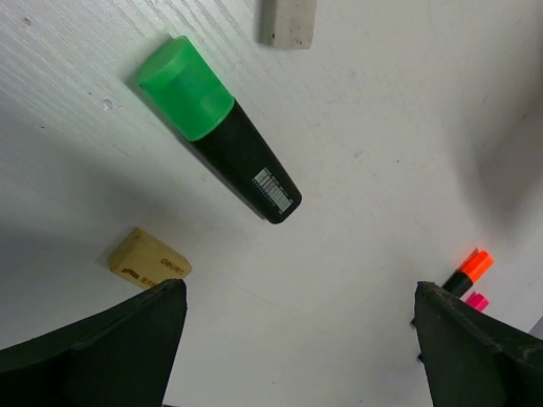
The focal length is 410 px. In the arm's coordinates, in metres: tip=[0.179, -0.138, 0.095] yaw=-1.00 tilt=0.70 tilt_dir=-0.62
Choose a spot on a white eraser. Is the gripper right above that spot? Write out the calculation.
White eraser: at (290, 13)
Going straight down, the gripper lands at: (197, 196)
Error right in the picture ≈ 0.051 m
Error up in the picture ≈ 0.077 m
Picture right, in the arm's axes = (cos(yaw), sin(yaw)) = (cos(-1.00), sin(-1.00)) = (0.540, -0.841)
Picture up, in the arm's axes = (-sin(yaw), cos(yaw)) = (0.841, 0.540)
Move = error right × picture right + error up × picture up = 0.051 × (0.540, -0.841) + 0.077 × (0.841, 0.540) = (0.092, -0.001) m
Goal = tip + move = (0.179, -0.138) + (0.092, -0.001) = (0.271, -0.139) m
Length of the move = √(0.092² + (-0.001)²) = 0.092 m
Lined up (within 0.02 m)? 0.092 ≥ 0.02, so no
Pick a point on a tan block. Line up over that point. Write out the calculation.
Tan block: at (148, 262)
Going straight down, the gripper lands at: (197, 196)
Error right in the picture ≈ -0.033 m
Error up in the picture ≈ -0.019 m
Picture right, in the arm's axes = (cos(yaw), sin(yaw)) = (cos(-1.00), sin(-1.00)) = (0.540, -0.841)
Picture up, in the arm's axes = (-sin(yaw), cos(yaw)) = (0.841, 0.540)
Move = error right × picture right + error up × picture up = -0.033 × (0.540, -0.841) + (-0.019) × (0.841, 0.540) = (-0.034, 0.017) m
Goal = tip + move = (0.179, -0.138) + (-0.034, 0.017) = (0.145, -0.121) m
Length of the move = √((-0.034)² + 0.017²) = 0.038 m
Lined up before the move (within 0.02 m)? 0.038 ≥ 0.02, so no
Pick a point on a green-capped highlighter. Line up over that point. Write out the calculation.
Green-capped highlighter: at (217, 145)
Going straight down, the gripper lands at: (197, 196)
Error right in the picture ≈ 0.008 m
Error up in the picture ≈ 0.029 m
Picture right, in the arm's axes = (cos(yaw), sin(yaw)) = (cos(-1.00), sin(-1.00)) = (0.540, -0.841)
Picture up, in the arm's axes = (-sin(yaw), cos(yaw)) = (0.841, 0.540)
Move = error right × picture right + error up × picture up = 0.008 × (0.540, -0.841) + 0.029 × (0.841, 0.540) = (0.029, 0.009) m
Goal = tip + move = (0.179, -0.138) + (0.029, 0.009) = (0.208, -0.129) m
Length of the move = √(0.029² + 0.009²) = 0.030 m
Lined up before the move (within 0.02 m)? 0.030 ≥ 0.02, so no
